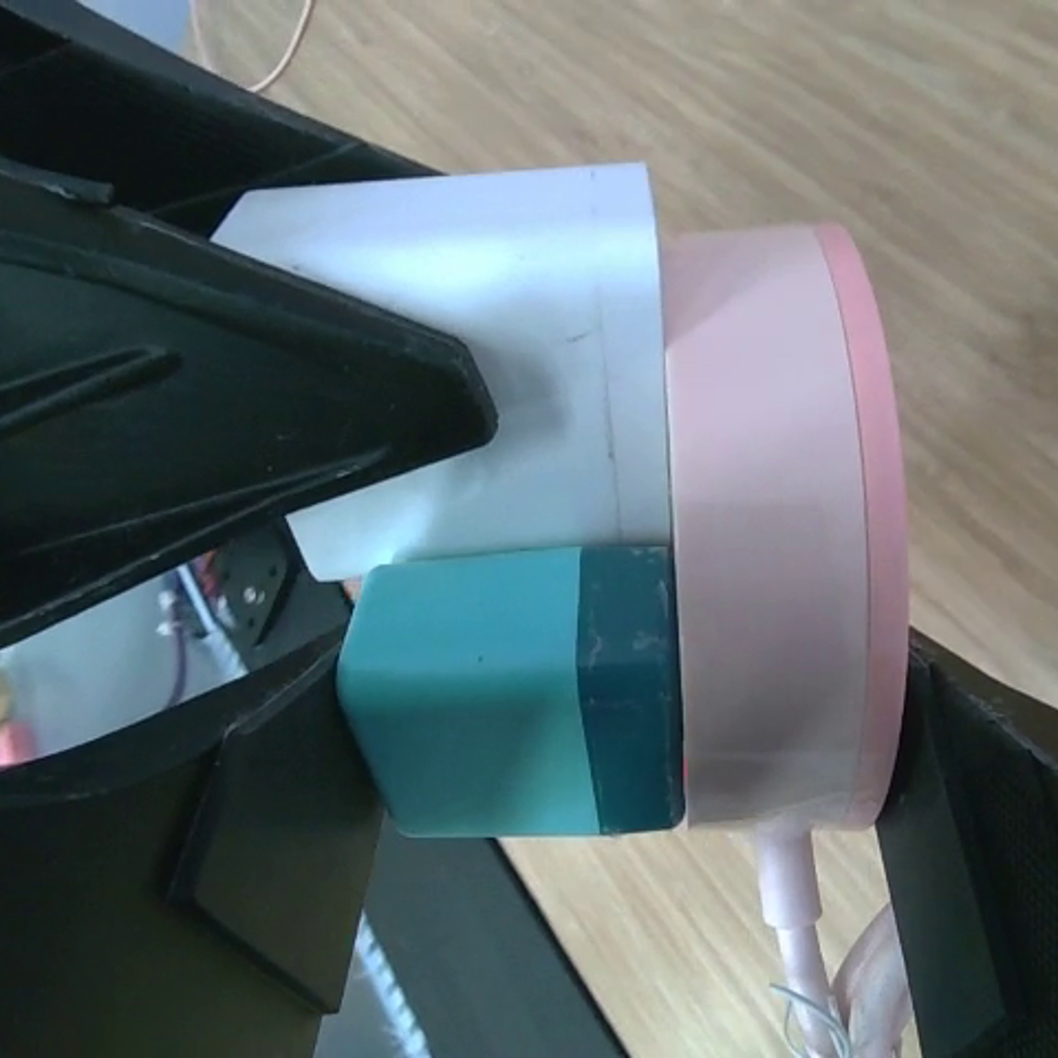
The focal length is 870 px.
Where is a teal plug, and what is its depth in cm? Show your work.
Location: (508, 682)
Endpoints: (343, 704), (678, 686)
Size in the image = sqrt((678 - 343)^2 + (704 - 686)^2) = 335 px
True size ≈ 4.3 cm
Depth = focal length * true size / size in the image = 870 * 4.3 / 335 = 11.2 cm
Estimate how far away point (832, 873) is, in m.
0.264
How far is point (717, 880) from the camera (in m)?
0.293
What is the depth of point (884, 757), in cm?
10.9
